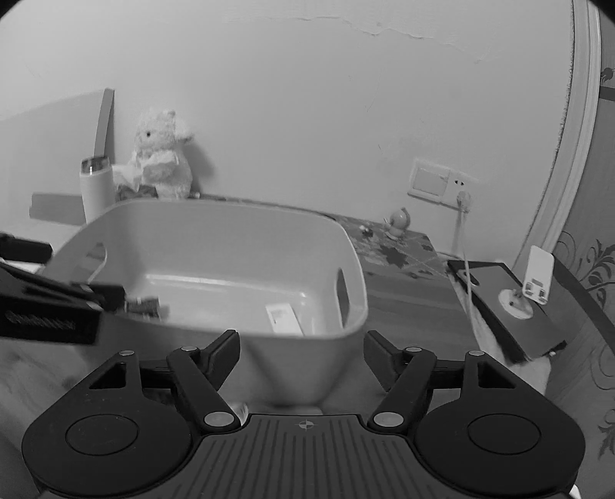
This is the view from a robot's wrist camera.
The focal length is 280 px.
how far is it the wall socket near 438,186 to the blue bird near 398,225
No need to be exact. Estimated: 6 inches.
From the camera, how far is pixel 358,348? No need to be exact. Approximately 13 inches.
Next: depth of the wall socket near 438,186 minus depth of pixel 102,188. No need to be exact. by 9 inches
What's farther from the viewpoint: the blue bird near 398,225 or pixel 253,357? Looks like the blue bird near 398,225.
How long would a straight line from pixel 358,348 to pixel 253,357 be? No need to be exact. Somewhere around 7 inches.
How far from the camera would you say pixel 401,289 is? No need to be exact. About 18 inches.
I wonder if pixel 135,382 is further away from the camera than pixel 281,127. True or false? False.
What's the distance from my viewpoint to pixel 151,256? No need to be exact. Estimated at 14 inches.
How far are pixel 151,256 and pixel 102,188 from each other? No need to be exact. I get 7 inches.
